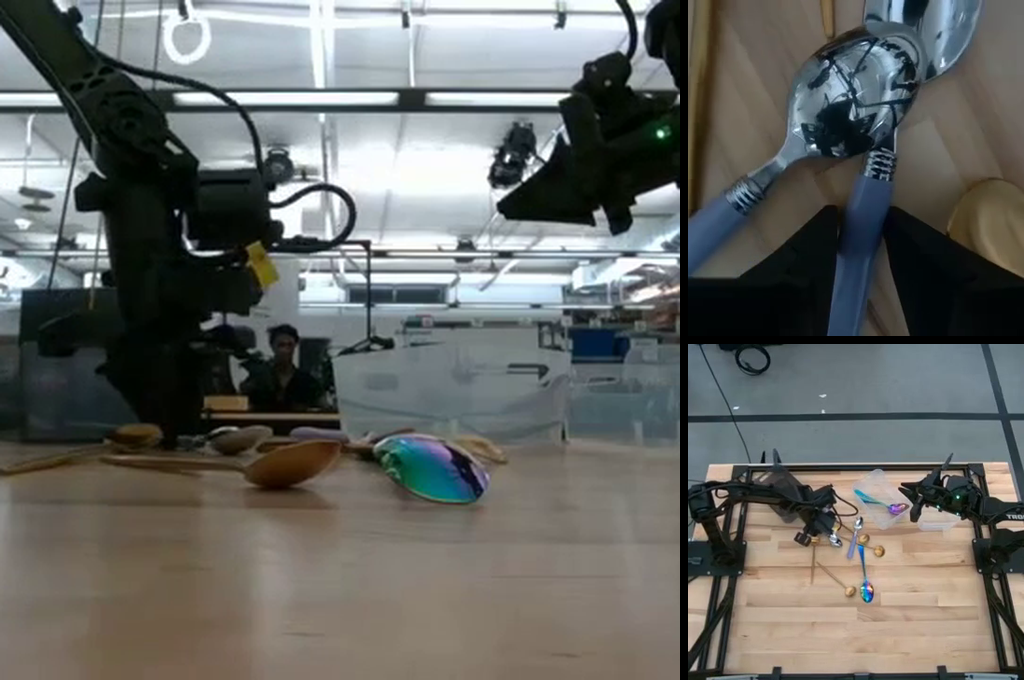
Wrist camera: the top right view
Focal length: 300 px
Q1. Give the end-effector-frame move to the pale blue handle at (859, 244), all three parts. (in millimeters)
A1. 4 mm left, 1 mm down, 11 mm back

